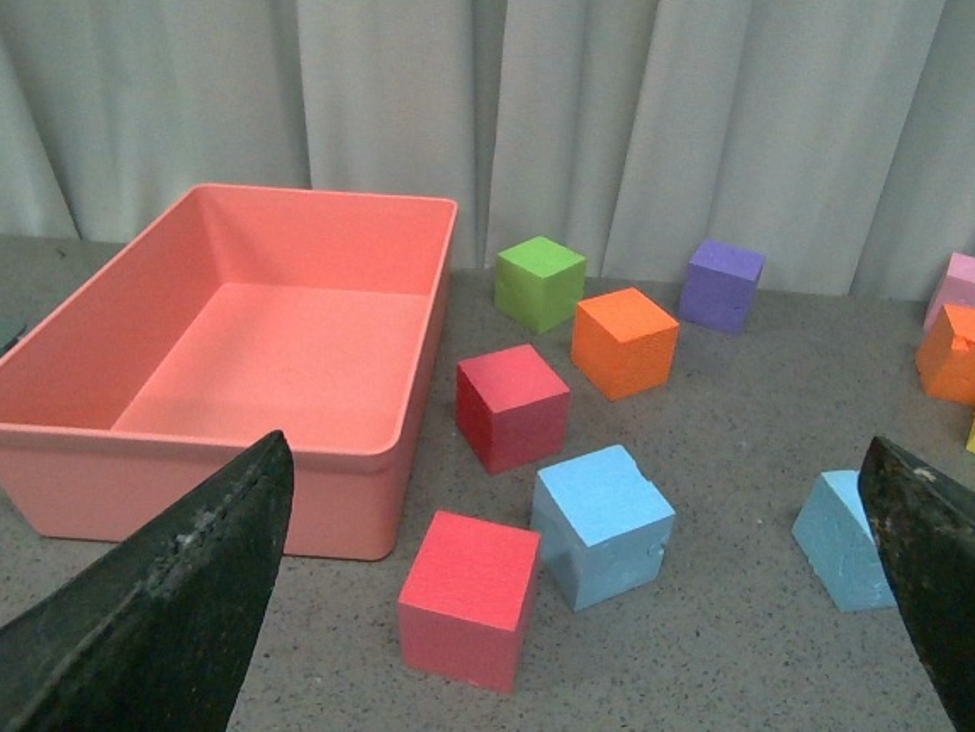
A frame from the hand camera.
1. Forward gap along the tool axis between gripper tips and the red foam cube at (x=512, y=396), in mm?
Around 293 millimetres.
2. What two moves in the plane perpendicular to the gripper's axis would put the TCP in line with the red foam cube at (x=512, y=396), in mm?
Left: 7 millimetres, then down: 195 millimetres.
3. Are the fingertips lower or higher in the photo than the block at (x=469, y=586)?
Higher.
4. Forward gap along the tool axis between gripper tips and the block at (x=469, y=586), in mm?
Around 146 millimetres.
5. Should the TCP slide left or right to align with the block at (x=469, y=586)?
Left.
